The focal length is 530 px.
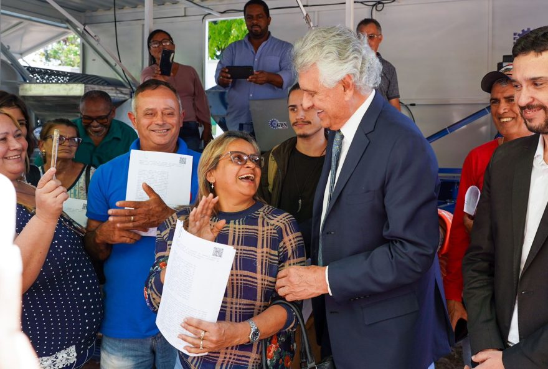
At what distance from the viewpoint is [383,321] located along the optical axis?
2.09m

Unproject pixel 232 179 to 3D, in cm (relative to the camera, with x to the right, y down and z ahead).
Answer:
(-18, -2, 236)

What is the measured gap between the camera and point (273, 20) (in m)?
9.25

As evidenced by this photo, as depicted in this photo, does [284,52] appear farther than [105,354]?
Yes

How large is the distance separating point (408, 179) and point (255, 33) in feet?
14.3

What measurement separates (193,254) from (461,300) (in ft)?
5.20

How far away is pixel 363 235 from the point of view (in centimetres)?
208

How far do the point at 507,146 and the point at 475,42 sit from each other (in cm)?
661

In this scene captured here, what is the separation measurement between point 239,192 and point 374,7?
704 centimetres

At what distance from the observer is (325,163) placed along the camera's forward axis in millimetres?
2307

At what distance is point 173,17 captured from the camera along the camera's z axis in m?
10.1

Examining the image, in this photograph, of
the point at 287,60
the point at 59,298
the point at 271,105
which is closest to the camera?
the point at 59,298

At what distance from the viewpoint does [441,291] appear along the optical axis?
2.35 meters

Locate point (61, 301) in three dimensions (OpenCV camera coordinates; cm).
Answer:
(-91, 50, 228)

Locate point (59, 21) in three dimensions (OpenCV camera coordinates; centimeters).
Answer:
(-413, -313, 1028)

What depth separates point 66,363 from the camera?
2.29 metres

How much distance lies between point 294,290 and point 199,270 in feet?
1.30

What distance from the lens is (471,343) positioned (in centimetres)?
203

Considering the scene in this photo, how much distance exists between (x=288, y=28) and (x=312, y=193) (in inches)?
261

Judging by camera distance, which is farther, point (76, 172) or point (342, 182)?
point (76, 172)

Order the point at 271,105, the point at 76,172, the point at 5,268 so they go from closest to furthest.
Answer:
the point at 5,268
the point at 76,172
the point at 271,105

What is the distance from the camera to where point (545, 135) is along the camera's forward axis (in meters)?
1.91

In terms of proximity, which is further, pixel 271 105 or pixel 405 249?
pixel 271 105
